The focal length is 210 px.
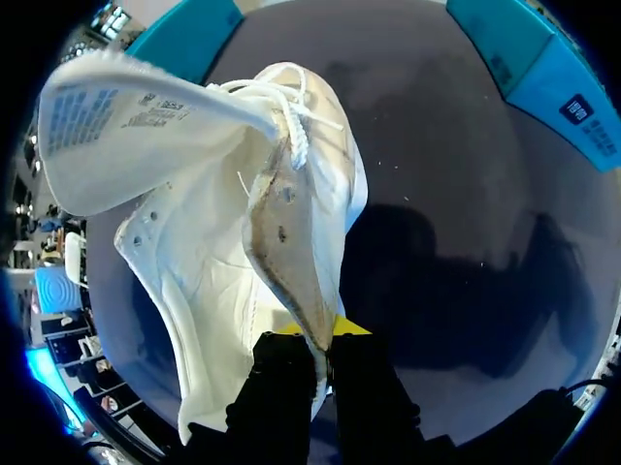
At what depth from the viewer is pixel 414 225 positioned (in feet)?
0.490

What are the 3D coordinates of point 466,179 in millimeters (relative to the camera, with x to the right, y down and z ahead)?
(123, -51, 141)

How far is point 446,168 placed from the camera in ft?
0.474

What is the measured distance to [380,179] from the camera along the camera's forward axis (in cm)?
15.5

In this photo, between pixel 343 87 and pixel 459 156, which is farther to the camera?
pixel 343 87

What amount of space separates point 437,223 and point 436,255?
0.026m

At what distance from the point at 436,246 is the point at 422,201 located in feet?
0.122

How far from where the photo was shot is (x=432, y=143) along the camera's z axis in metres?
0.147

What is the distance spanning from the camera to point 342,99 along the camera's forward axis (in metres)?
0.163

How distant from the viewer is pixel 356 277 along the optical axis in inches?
6.14

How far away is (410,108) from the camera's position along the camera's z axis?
0.496ft

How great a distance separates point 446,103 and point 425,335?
0.728ft

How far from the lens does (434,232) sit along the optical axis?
5.75 inches

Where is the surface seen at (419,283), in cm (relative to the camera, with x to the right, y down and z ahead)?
(7.6, 3.6, 14.7)

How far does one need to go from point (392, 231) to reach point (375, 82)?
152 mm

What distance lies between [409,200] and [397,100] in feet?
0.334

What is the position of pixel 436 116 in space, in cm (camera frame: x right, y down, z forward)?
(10.6, -11.5, 14.6)

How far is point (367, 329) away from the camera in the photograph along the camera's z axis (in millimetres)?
153

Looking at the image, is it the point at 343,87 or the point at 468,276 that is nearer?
the point at 468,276

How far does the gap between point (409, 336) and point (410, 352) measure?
16 mm
